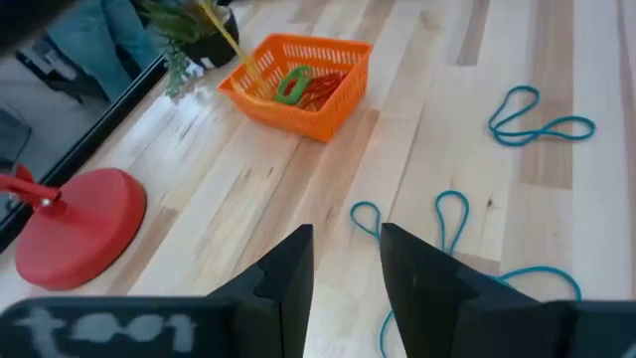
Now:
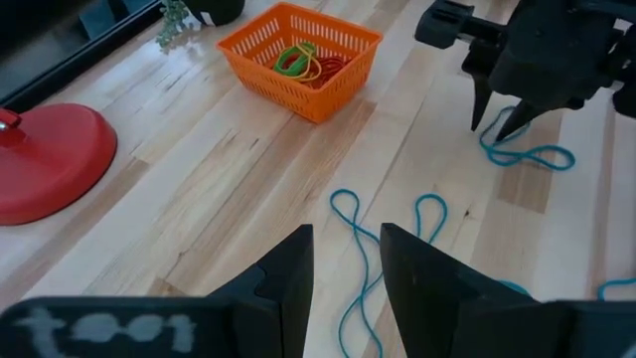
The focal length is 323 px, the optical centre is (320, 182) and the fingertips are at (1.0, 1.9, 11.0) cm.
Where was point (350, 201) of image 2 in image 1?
[370, 212]
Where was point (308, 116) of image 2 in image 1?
[316, 137]
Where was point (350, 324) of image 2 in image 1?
[390, 339]
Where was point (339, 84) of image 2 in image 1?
[339, 100]
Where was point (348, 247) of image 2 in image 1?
[375, 257]
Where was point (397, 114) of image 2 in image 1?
[401, 118]
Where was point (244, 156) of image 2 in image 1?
[263, 187]
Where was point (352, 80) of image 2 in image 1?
[351, 93]
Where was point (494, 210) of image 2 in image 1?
[517, 195]
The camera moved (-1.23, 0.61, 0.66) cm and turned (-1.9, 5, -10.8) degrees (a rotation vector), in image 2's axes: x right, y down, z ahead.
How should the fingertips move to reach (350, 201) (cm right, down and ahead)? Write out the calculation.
Same point in image 1: (370, 212)
Lens distortion: small
Corrected for the turn = (370, 212) rotated by (1.9, -5, 10.8) degrees = (336, 207)
Shift in x = 336 - 350 = -14 px
Pixels from centre = 336 - 320 = 16 px
Depth = (focal length * move right - pixels from centre * move ahead) / shift = (323 * (-1.23) - 16 * 0.66) / (-14) = (-397.29 - 10.56) / (-14) = -407.85 / (-14) = 29.1 cm
Right of the camera = (x - centre x) * depth / focal length = (350 - 320) * 29.1 / 323 = 2.7 cm
Down from the camera = (y - centre y) * depth / focal length = (201 - 182) * 29.1 / 323 = 1.7 cm
Offset = (right, down, depth) - fingertips = (2.7, 1.7, 29.1) - (1.0, 1.9, 11.0) = (1.7, -0.2, 18.1) cm
Between the fingers? no
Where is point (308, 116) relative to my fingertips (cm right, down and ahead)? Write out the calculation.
Same point in image 1: (316, 137)
Lens distortion: small
Corrected for the turn = (316, 137) rotated by (1.9, -5, 10.8) degrees = (297, 123)
Shift in x = 297 - 308 = -11 px
Pixels from centre = 297 - 320 = -23 px
Depth = (focal length * move right - pixels from centre * move ahead) / shift = (323 * (-1.23) - (-23) * 0.66) / (-11) = (-397.29 - (-15.18)) / (-11) = -382.11 / (-11) = 34.7 cm
Right of the camera = (x - centre x) * depth / focal length = (308 - 320) * 34.7 / 323 = -1.3 cm
Down from the camera = (y - centre y) * depth / focal length = (116 - 182) * 34.7 / 323 = -7.1 cm
Offset = (right, down, depth) - fingertips = (-1.3, -7.1, 34.7) - (1.0, 1.9, 11.0) = (-2.3, -9.0, 23.7) cm
Between the fingers? no
